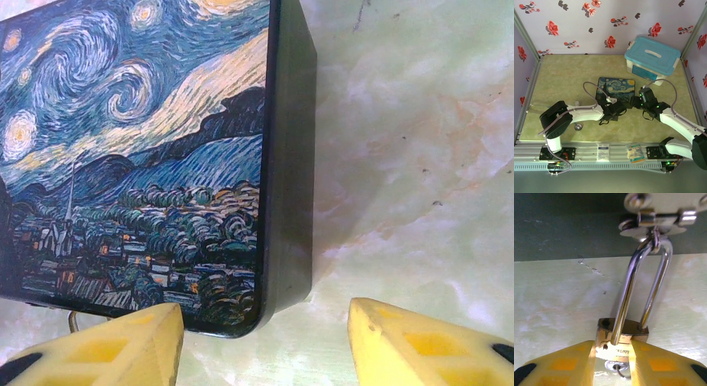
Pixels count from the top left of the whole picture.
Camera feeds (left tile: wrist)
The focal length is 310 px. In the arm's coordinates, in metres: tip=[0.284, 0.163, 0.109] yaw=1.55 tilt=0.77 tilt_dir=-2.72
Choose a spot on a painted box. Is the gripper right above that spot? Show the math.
Painted box: at (144, 161)
Spot straight below the gripper: (330, 293)
Error right in the picture ≈ -0.060 m
Error up in the picture ≈ 0.062 m
Picture right, in the arm's axes = (cos(yaw), sin(yaw)) = (cos(1.55), sin(1.55)) = (0.021, 1.000)
Picture up, in the arm's axes = (-sin(yaw), cos(yaw)) = (-1.000, 0.021)
Move = error right · picture right + error up · picture up = -0.060 · (0.021, 1.000) + 0.062 · (-1.000, 0.021) = (-0.063, -0.059) m
Goal = tip + move = (0.284, 0.163) + (-0.063, -0.059) = (0.221, 0.104) m
Distance to move = √((-0.063)² + (-0.059)²) = 0.086 m
Lined up (within 0.02 m)? 0.086 ≥ 0.02, so no
